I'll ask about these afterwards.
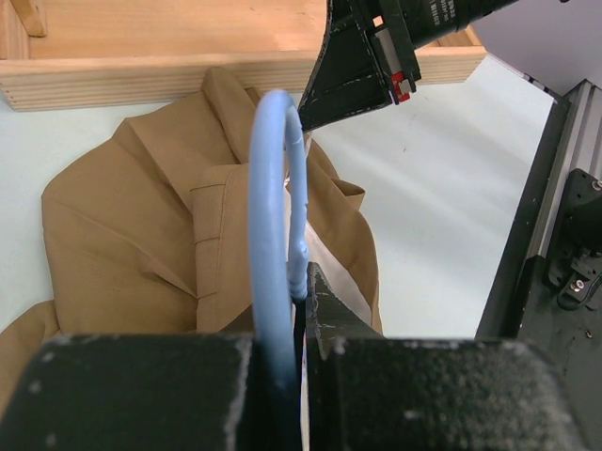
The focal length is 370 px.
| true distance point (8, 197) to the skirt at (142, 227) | 12.5cm |
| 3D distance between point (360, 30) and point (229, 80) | 20.0cm |
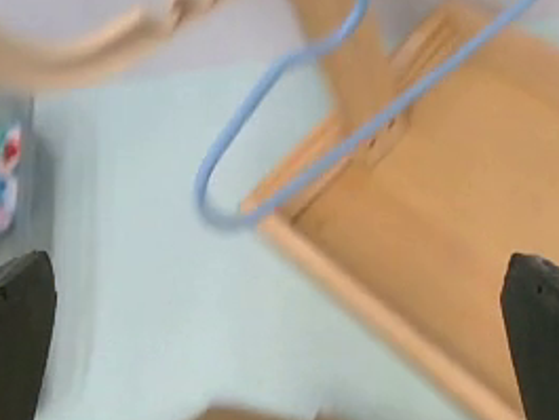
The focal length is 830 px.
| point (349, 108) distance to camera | 58.5cm |
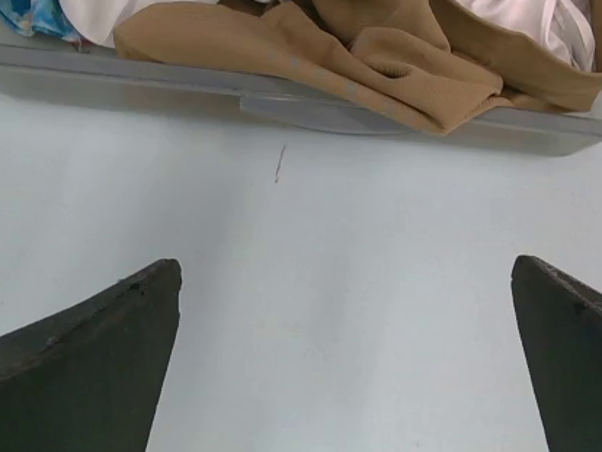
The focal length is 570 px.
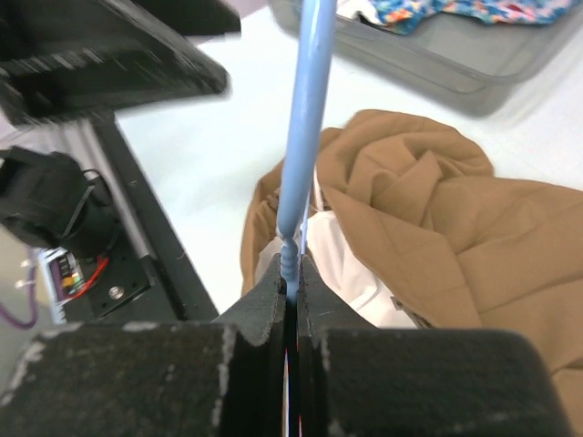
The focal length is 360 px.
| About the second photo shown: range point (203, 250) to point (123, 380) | 11.8cm |
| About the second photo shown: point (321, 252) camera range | 62.1cm |
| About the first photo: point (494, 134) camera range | 51.5cm |
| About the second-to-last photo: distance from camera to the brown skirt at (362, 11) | 29.0cm |
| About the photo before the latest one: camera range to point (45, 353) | 9.1cm |
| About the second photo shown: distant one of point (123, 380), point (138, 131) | Point (138, 131) |
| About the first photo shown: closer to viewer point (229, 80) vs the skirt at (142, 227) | The skirt at (142, 227) |
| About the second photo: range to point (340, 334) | 58.9cm |
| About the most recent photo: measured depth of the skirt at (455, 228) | 34.2cm |
